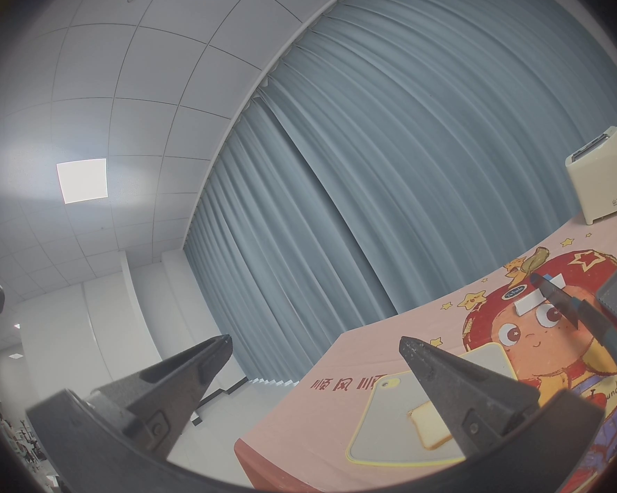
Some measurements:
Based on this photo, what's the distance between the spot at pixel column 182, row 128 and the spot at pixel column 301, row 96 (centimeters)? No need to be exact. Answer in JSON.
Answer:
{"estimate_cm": 121}
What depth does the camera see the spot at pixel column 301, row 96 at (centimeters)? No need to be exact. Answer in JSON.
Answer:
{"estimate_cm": 117}
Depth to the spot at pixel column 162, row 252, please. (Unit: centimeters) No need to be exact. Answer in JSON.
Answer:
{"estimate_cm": 296}
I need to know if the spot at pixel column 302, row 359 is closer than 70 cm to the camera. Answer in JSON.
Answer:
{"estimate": false}
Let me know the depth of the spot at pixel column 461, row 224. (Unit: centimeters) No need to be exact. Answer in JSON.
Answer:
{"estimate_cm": 76}
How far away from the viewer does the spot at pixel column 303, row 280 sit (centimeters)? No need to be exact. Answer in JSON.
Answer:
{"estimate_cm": 149}
